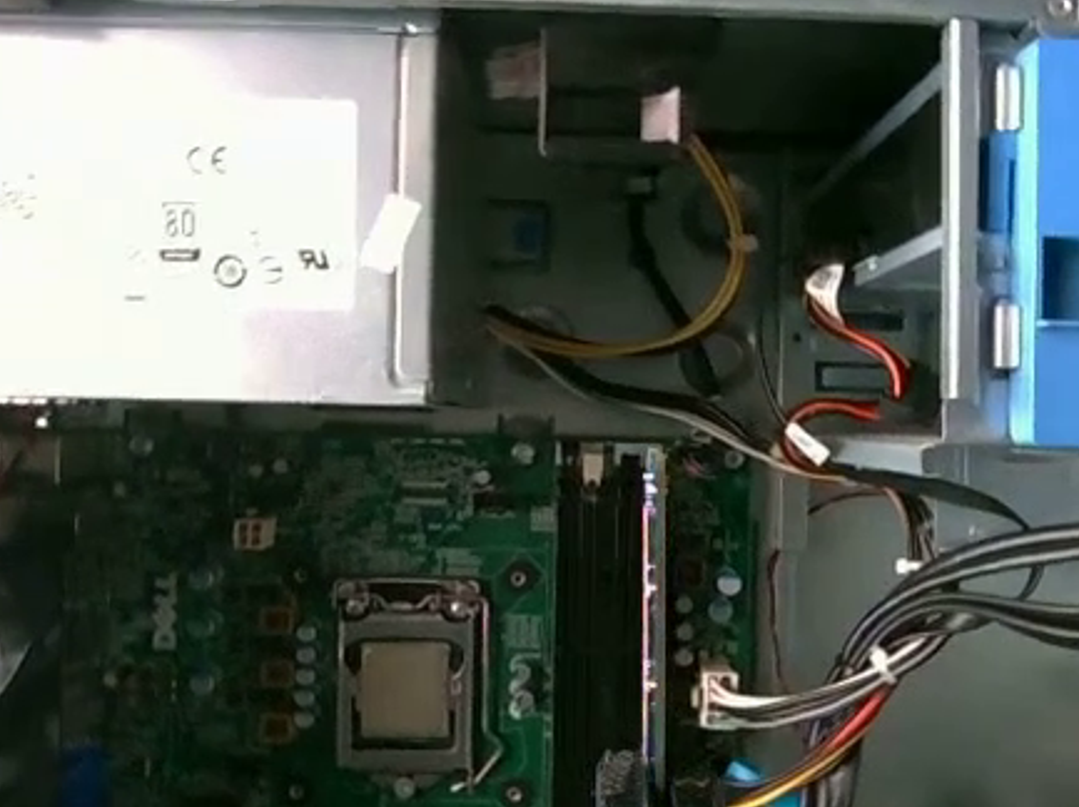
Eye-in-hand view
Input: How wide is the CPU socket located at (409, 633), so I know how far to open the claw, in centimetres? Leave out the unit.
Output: 4.7
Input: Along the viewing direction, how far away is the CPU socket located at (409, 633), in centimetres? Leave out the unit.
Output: 33.7
